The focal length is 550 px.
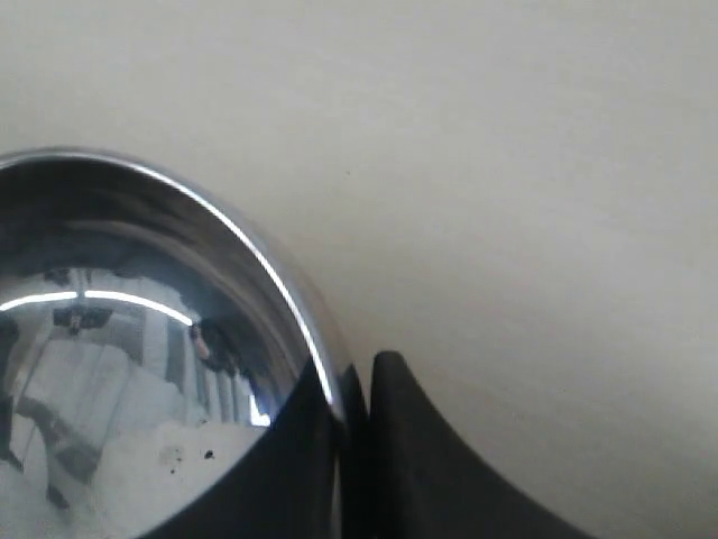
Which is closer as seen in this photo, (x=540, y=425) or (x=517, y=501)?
(x=517, y=501)

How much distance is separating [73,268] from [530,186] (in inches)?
5.11

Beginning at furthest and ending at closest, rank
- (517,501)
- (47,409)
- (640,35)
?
(640,35), (47,409), (517,501)

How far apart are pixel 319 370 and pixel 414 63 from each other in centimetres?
11.0

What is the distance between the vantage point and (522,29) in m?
0.171

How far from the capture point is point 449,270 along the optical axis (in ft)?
0.543

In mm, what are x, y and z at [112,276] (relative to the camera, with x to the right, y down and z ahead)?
(-64, 8, 146)

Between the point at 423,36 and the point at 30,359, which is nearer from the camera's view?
the point at 30,359

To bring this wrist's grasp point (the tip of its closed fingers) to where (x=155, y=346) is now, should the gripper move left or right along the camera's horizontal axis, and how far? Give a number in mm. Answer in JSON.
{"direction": "left", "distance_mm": 51}

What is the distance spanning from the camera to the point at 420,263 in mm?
167

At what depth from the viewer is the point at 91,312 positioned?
0.477 ft

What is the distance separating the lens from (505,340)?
0.160 metres

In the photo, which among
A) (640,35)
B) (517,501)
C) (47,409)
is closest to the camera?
(517,501)

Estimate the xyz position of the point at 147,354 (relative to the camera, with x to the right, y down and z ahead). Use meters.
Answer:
(-0.054, 0.027, 0.142)

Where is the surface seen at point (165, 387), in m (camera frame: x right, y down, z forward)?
(-0.048, 0.035, 0.140)

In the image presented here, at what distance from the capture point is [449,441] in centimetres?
8.2

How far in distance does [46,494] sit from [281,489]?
103 mm

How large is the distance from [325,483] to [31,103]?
18.4 cm

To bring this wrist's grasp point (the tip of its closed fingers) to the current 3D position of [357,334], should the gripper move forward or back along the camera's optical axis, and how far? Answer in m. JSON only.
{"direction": "forward", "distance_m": 0.047}

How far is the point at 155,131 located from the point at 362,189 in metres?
0.073

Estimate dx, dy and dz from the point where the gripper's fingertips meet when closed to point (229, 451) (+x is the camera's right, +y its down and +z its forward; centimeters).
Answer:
(-3.1, 1.8, 1.7)

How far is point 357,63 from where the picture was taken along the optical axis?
0.178 meters

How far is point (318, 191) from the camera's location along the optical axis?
0.573 feet

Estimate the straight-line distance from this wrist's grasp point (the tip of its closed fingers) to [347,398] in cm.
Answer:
2.3

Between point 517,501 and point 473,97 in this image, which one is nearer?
point 517,501

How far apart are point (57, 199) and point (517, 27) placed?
5.50 inches

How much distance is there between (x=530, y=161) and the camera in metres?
0.166
